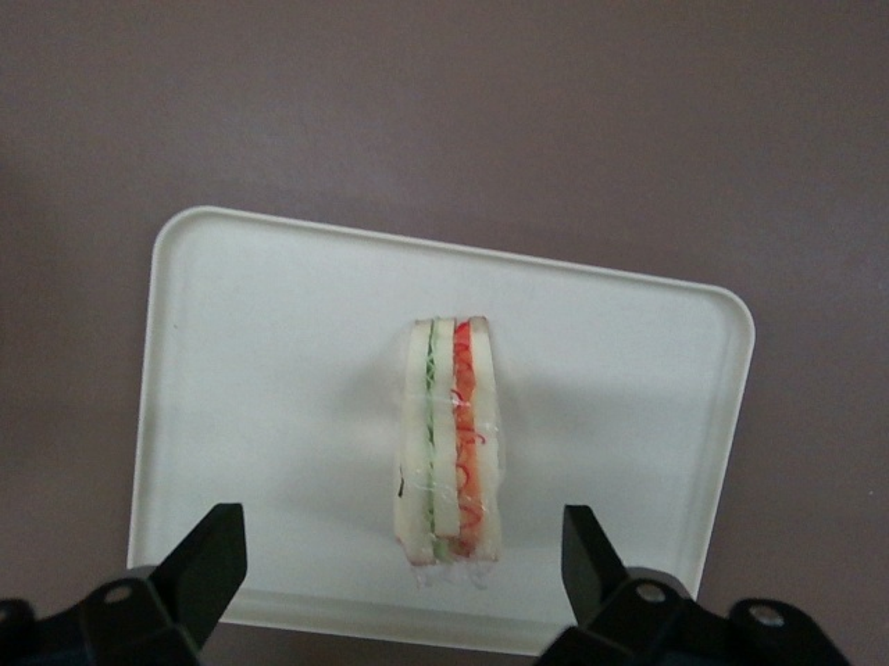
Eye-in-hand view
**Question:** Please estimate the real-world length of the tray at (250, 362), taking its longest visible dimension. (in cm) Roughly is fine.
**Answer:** 39

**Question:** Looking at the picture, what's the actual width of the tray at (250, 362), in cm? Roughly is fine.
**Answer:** 27

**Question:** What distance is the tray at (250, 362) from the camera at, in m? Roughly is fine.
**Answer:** 0.34

